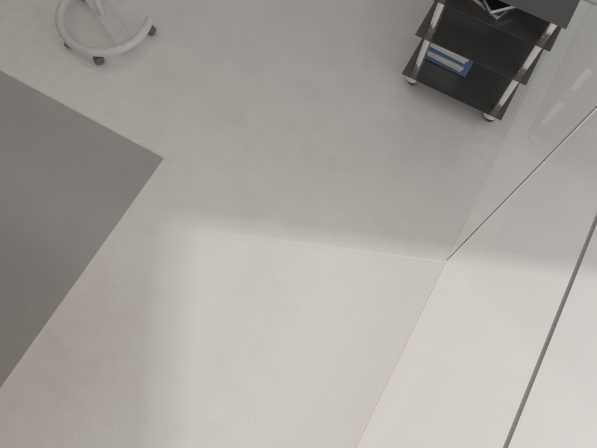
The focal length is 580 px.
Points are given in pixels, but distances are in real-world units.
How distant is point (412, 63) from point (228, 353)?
1.77 meters

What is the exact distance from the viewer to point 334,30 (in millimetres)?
3299

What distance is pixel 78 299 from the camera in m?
2.74

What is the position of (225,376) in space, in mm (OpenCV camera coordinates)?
(-333, 694, 2640)

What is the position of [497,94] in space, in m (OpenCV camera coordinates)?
(1.04, -0.68, 3.03)

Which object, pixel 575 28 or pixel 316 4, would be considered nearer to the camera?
pixel 575 28

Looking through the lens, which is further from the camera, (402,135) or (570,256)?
(402,135)

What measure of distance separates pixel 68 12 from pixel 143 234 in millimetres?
1452

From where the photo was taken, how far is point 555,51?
2.91 meters

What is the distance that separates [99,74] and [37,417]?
1790 mm

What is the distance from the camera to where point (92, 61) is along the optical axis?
3.19 m

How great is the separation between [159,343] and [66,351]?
0.42 metres

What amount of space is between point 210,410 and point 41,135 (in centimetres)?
168

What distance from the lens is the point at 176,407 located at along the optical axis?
259cm

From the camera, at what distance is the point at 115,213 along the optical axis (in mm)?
2882

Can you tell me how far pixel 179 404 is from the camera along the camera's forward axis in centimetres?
259

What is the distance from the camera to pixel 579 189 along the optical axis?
1259mm

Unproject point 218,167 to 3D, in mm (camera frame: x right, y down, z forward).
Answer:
(-416, -296, 2990)

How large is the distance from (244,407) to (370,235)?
1015 mm

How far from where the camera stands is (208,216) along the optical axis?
290 centimetres

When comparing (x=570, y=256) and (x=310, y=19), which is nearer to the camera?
(x=570, y=256)

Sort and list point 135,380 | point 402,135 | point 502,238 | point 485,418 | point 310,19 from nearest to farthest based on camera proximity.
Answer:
point 485,418
point 502,238
point 135,380
point 402,135
point 310,19

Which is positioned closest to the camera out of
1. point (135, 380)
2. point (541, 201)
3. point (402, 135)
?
point (541, 201)
